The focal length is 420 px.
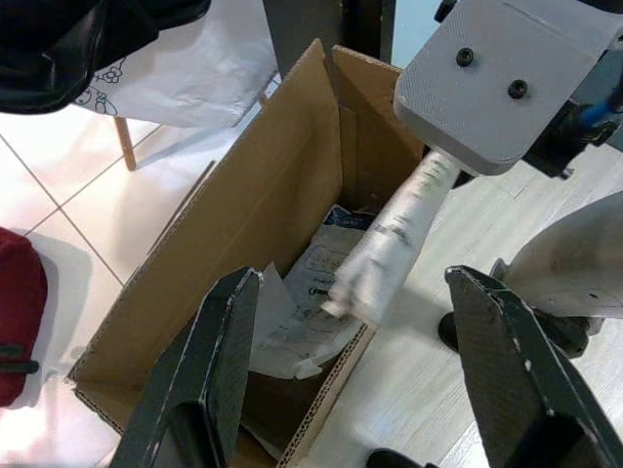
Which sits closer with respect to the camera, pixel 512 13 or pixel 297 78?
pixel 512 13

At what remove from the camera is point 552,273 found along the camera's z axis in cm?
28.2

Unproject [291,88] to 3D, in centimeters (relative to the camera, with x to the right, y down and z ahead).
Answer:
(-2.1, -15.3, 44.0)

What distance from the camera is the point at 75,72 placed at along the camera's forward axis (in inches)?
18.64

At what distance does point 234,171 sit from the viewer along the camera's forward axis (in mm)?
422

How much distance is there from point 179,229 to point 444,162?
0.937ft

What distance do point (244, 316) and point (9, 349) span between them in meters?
0.83

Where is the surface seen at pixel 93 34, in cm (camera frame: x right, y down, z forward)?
(-23.1, -21.1, 44.5)

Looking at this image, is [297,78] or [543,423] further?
[297,78]

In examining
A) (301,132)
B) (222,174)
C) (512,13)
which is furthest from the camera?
(301,132)

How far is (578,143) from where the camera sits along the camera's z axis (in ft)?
0.40

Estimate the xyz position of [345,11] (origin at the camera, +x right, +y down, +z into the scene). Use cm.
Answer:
(3.6, -23.1, 43.2)

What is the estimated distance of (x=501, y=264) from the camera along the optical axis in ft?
1.20

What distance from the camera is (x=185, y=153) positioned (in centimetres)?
93.7

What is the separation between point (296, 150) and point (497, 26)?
15.20 inches

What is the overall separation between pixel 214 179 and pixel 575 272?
0.30 meters

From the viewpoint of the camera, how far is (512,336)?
2.99 inches

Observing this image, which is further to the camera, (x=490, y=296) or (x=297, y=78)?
(x=297, y=78)

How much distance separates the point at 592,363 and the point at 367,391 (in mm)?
346

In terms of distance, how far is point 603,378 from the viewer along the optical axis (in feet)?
2.01

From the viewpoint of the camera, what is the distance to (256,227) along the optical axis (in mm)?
507

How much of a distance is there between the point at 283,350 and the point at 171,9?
1.489ft

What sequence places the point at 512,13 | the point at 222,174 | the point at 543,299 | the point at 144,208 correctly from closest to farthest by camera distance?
the point at 512,13, the point at 543,299, the point at 222,174, the point at 144,208
